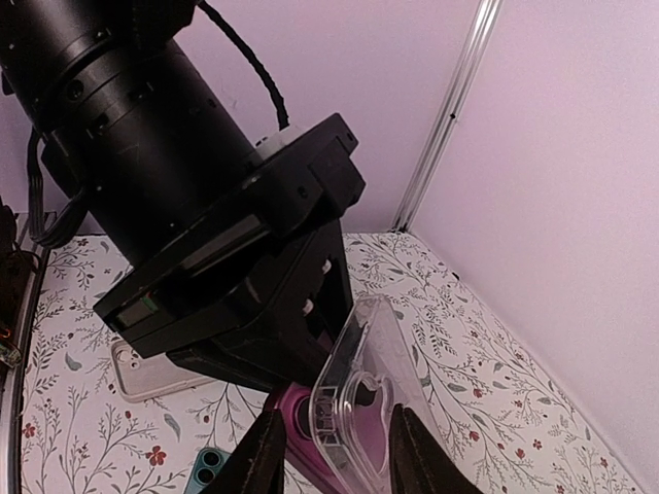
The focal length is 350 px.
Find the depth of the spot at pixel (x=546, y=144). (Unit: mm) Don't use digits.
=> Five hundred seventeen millimetres
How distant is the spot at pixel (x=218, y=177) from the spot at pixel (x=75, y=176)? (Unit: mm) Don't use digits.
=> Forty millimetres
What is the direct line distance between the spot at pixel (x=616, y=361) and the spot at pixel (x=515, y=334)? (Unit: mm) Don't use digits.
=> One hundred ninety-eight millimetres
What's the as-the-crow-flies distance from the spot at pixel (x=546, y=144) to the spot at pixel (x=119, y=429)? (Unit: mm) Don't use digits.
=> Seven hundred seventeen millimetres
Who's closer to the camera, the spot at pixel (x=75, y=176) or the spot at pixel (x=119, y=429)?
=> The spot at pixel (x=75, y=176)
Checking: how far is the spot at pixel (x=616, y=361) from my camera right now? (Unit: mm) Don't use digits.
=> Four hundred five millimetres
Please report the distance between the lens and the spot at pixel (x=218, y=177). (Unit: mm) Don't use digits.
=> Ninety-one millimetres
